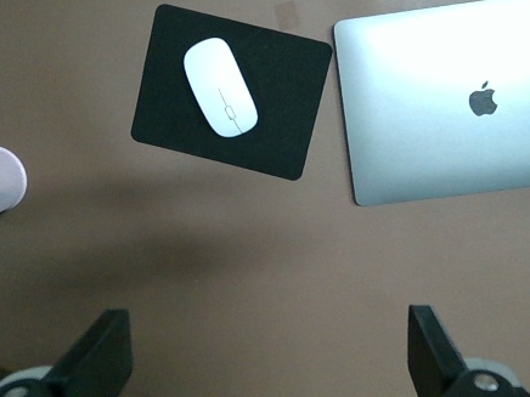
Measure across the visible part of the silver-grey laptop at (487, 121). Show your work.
Actual size ≈ 21.0 cm
Edge pixels: (473, 2), (496, 190)
Size in the image = √((496 - 473)² + (190 - 2)²) = 189 px
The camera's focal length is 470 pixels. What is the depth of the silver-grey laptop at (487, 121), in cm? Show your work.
Distance from the camera = focal length × actual size / size in the image = 470 × 21.0 / 189 = 52.2 cm
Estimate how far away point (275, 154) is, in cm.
54.5
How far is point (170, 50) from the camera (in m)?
0.537
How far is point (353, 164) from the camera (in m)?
0.536
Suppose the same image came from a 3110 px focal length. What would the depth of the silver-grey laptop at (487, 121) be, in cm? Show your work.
Distance from the camera = focal length × actual size / size in the image = 3110 × 21.0 / 189 = 345.6 cm
